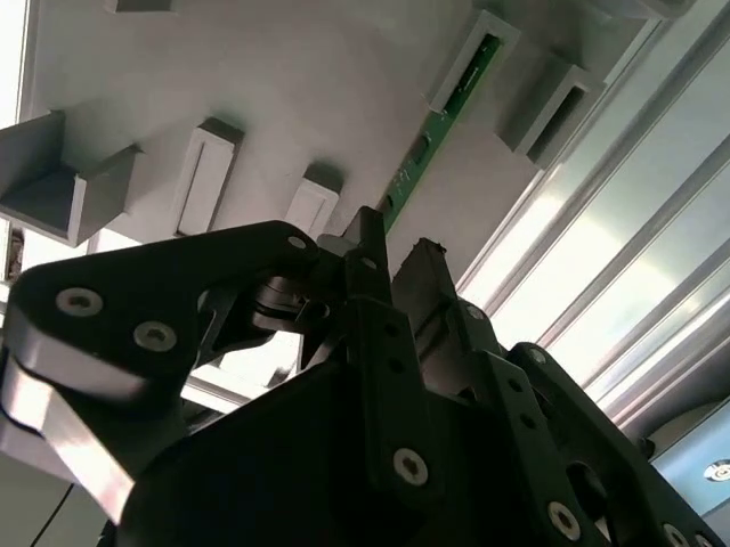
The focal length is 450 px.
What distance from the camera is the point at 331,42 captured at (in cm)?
17.2

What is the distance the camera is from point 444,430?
83 mm

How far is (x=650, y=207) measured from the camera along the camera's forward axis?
0.206 m

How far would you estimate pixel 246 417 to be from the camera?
6.9 cm

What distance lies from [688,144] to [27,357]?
235 mm

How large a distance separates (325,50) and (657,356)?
0.236 m

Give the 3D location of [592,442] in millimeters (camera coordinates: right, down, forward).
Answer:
(50, 38, 98)

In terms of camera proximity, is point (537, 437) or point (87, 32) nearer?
point (537, 437)

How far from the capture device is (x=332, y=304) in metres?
0.113

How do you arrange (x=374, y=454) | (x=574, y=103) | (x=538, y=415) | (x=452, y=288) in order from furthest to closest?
(x=574, y=103), (x=452, y=288), (x=538, y=415), (x=374, y=454)

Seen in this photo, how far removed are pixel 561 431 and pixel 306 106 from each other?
0.149m

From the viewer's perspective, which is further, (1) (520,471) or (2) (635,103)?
(2) (635,103)

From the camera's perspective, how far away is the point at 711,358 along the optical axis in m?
0.249

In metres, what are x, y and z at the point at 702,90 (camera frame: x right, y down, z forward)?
(0.136, -0.072, 0.179)

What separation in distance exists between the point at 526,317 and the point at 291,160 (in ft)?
0.482

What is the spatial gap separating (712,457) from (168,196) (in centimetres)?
30.4

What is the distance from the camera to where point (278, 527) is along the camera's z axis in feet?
0.186

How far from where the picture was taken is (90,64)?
0.181 m

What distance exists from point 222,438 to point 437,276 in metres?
0.087

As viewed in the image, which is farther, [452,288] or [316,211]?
[316,211]

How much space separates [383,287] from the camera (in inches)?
4.44

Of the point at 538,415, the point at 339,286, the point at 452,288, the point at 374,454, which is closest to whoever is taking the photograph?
the point at 374,454

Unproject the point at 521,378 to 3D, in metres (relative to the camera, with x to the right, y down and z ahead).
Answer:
(0.034, 0.024, 0.098)
